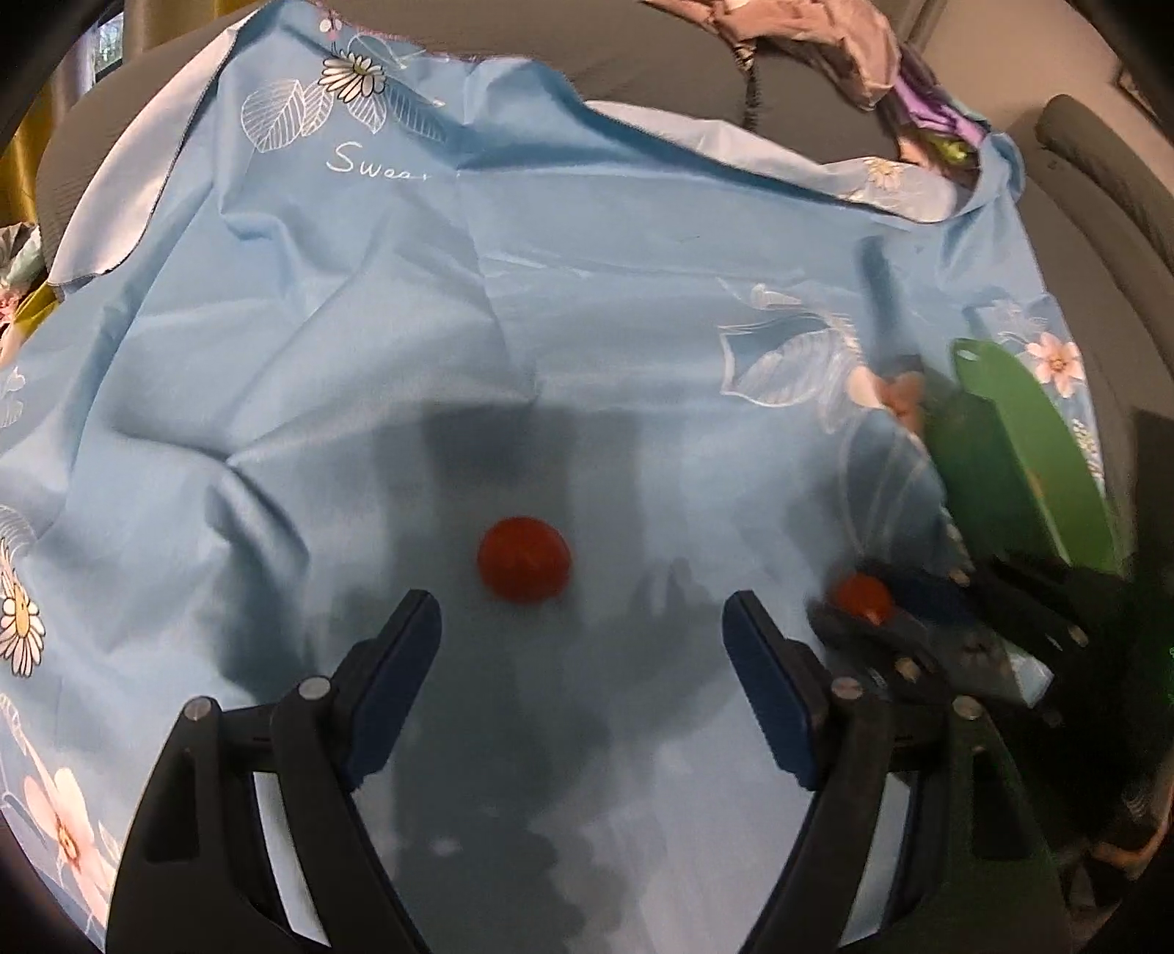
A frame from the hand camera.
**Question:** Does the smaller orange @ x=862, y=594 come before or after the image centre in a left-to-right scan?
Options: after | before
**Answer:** after

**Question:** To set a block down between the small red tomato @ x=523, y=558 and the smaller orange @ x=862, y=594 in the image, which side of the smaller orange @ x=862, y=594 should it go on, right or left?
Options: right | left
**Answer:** left

